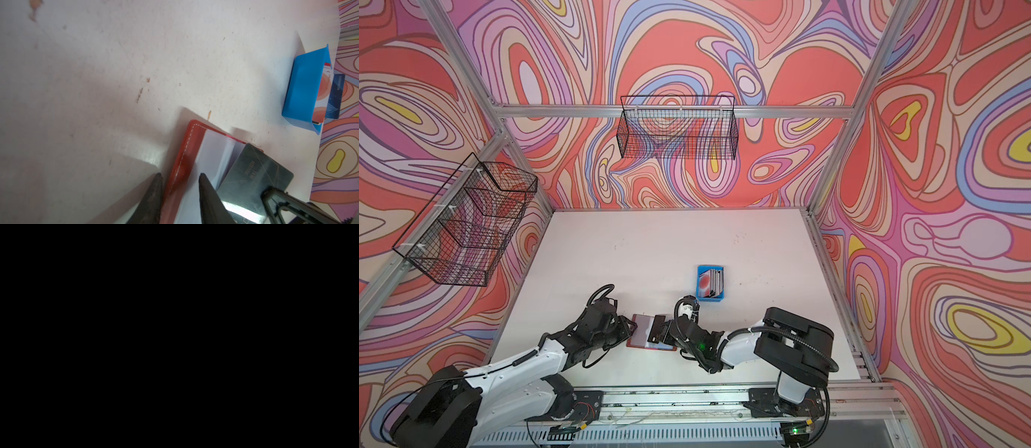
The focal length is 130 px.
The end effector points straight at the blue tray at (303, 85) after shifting 20.9 centimeters right and 2.8 centimeters up.
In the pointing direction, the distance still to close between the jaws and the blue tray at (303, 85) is 14.2 centimeters.
